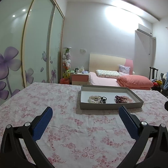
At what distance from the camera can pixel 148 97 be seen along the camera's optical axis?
439mm

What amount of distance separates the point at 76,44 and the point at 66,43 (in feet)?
1.093

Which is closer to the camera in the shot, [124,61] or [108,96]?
[108,96]

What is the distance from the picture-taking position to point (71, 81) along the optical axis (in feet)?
7.641

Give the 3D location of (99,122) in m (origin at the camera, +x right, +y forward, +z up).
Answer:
(0.056, 0.257, -0.136)

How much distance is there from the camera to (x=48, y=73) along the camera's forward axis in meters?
1.592

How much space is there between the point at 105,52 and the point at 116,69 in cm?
60.2

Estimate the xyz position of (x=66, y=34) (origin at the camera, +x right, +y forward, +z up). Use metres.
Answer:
(-0.561, 2.077, 1.537)

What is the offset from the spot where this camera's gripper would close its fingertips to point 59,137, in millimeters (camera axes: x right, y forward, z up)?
(-75, 54, -118)

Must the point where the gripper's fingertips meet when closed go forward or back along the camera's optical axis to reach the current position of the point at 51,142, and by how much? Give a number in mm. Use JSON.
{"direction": "forward", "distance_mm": 30}

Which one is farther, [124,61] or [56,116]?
[124,61]

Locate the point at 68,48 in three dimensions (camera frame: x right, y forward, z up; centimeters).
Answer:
(-45.4, 208.8, 100.1)

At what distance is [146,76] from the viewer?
246.2 centimetres

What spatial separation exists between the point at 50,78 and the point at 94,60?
1337 millimetres

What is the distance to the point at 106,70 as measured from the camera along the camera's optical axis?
2.369 metres

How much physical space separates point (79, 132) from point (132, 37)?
3066mm

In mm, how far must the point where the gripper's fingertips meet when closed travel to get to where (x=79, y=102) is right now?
248

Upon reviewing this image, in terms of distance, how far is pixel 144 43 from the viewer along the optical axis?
208.0 centimetres

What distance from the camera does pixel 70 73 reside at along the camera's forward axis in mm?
2136

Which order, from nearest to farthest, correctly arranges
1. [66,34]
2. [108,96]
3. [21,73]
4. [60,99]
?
[60,99] < [108,96] < [21,73] < [66,34]

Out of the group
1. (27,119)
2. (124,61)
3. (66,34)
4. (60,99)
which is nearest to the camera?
(27,119)

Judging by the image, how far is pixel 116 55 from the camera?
2.281 m

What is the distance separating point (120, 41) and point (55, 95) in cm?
261.4

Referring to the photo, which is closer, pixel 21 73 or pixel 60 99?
pixel 60 99

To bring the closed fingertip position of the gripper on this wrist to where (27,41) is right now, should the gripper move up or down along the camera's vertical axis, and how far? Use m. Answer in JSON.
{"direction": "up", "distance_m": 0.611}

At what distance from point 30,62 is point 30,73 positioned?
168 millimetres

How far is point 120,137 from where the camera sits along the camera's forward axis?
0.188 meters
